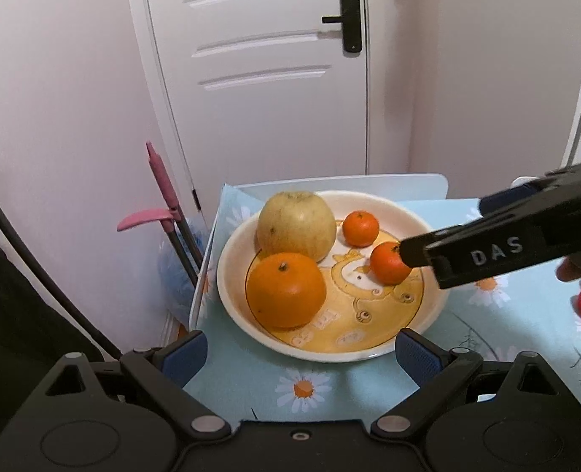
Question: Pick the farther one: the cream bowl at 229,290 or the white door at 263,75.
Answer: the white door

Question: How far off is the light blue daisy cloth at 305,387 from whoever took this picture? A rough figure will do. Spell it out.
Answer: twenty-one centimetres

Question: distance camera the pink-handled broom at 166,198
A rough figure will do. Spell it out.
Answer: forty-eight centimetres

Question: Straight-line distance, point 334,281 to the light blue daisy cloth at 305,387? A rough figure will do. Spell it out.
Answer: ten centimetres

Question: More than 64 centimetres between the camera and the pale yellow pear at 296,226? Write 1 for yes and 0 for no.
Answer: 0

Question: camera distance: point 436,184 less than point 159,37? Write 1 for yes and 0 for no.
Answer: 1

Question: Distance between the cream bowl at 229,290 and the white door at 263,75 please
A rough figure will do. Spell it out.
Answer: one hundred three centimetres

